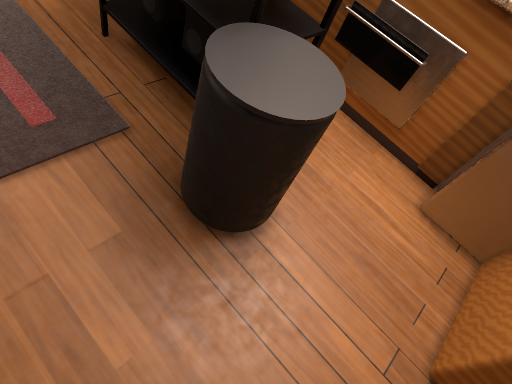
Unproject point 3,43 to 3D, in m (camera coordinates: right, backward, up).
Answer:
(-1.159, -1.519, 0.682)

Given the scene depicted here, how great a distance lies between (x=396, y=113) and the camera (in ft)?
5.84

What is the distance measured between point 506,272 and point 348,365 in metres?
0.78

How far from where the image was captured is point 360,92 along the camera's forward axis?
73.46 inches

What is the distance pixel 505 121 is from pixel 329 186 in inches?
31.77

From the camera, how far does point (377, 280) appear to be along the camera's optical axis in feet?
4.61

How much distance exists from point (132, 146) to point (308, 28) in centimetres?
89.4

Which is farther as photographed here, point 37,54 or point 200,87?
point 37,54

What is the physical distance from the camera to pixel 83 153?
4.386ft

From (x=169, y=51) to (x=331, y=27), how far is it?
2.889ft

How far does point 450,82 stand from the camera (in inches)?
60.85

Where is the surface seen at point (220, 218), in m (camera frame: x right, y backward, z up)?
(-0.132, -1.230, -0.098)

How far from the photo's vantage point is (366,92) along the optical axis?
184.1 centimetres

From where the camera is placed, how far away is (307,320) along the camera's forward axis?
121.8cm

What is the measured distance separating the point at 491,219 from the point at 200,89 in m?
1.40

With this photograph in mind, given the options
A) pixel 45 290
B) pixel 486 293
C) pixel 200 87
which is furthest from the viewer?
pixel 486 293

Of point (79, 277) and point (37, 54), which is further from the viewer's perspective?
point (37, 54)

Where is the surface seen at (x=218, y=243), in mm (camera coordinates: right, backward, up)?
(-146, -1287, -200)

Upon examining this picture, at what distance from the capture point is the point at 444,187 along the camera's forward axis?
1582mm

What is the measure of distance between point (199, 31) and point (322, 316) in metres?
1.31

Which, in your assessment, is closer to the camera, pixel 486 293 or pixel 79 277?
pixel 79 277

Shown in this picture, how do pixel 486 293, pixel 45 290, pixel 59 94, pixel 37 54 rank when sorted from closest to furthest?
pixel 45 290 < pixel 486 293 < pixel 59 94 < pixel 37 54

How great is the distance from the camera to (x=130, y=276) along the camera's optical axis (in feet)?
3.69
